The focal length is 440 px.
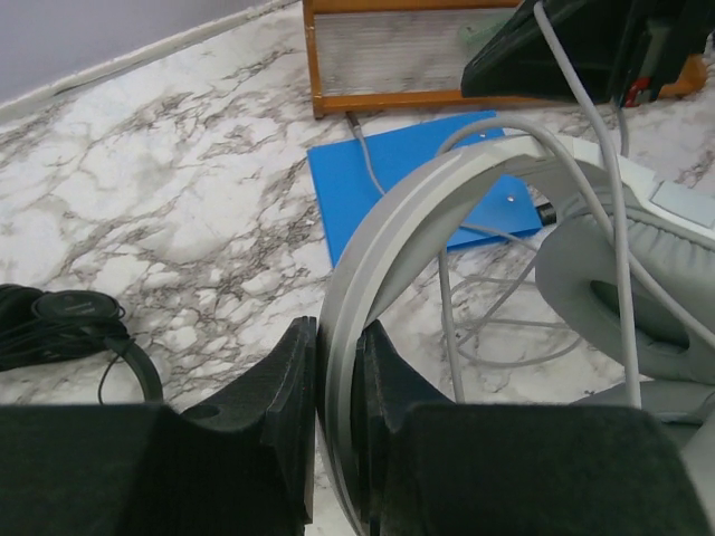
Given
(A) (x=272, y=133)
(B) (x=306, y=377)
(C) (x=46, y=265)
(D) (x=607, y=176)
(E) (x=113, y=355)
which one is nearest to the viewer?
(B) (x=306, y=377)

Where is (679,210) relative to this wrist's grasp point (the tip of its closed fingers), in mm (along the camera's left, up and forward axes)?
(-118, 41, 2)

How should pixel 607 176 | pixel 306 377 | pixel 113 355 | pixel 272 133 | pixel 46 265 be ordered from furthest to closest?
pixel 272 133 > pixel 46 265 > pixel 113 355 > pixel 607 176 > pixel 306 377

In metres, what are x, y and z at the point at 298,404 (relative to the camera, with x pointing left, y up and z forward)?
(0.012, -0.026, 0.087)

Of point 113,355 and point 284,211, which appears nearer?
point 113,355

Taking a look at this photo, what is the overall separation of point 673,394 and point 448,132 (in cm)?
39.2

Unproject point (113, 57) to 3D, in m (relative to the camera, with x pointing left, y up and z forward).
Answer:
(0.315, 0.275, 0.551)

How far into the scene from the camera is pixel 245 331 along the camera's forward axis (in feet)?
1.399

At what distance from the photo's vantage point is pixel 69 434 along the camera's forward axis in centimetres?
3.2

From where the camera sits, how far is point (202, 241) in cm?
46.0

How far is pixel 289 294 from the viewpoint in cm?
44.4

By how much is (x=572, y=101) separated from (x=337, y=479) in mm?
241

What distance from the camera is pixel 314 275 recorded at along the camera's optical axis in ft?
1.484

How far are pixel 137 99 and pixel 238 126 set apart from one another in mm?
131

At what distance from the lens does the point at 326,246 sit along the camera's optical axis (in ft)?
1.526

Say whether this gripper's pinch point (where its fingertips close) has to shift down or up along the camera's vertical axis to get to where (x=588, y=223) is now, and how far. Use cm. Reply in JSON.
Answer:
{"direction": "up", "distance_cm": 3.8}

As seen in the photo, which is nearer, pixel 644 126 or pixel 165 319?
pixel 165 319

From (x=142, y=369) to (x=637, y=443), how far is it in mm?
396

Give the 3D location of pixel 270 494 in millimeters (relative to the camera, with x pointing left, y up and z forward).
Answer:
(13, -32, 62)

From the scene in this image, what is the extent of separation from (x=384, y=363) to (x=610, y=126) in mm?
585

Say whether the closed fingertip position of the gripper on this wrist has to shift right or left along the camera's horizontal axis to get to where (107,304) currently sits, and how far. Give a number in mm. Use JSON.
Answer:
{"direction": "left", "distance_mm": 227}

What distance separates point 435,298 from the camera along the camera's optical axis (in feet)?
1.473

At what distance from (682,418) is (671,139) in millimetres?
511

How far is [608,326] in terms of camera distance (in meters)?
0.197

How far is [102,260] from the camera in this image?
0.446m

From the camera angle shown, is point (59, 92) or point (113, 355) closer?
point (113, 355)

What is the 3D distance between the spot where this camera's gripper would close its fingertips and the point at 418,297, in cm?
30.7
